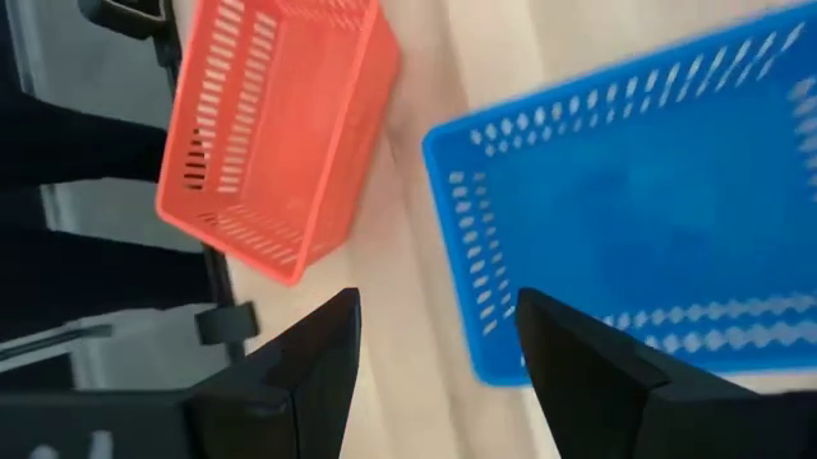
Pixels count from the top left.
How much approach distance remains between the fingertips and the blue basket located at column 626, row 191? Approx. 9.8cm
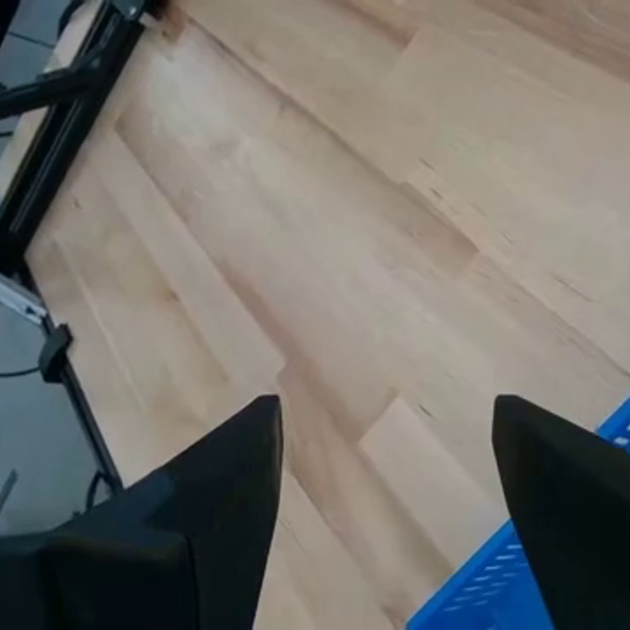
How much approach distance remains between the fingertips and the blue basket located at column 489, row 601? Approx. 11.4cm
